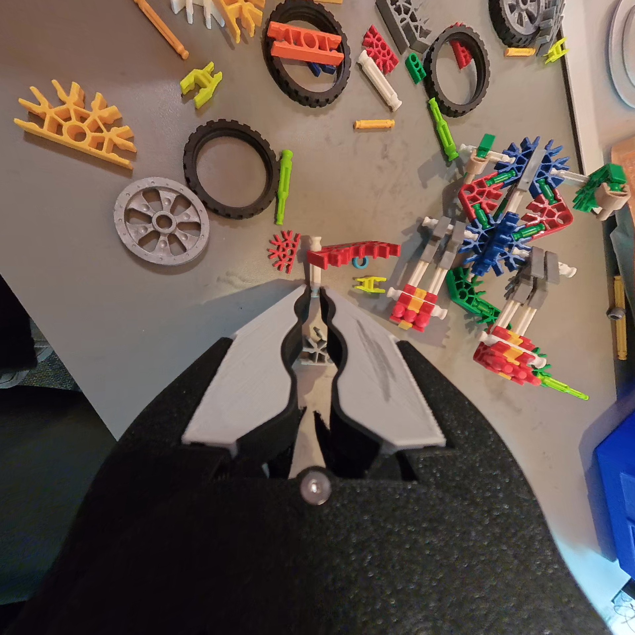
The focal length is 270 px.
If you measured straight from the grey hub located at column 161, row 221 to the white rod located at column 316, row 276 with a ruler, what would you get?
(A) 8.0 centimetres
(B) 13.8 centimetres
(A)
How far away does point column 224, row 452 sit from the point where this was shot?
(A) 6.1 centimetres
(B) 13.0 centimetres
(A)
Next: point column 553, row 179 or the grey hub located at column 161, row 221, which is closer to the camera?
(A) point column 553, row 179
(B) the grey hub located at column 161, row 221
(B)
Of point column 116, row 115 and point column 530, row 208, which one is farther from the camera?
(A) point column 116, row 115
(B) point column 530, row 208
(B)
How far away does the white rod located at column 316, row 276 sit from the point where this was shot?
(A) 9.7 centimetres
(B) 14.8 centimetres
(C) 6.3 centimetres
(B)
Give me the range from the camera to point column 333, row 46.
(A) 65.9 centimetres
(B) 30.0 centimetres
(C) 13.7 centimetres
(C)
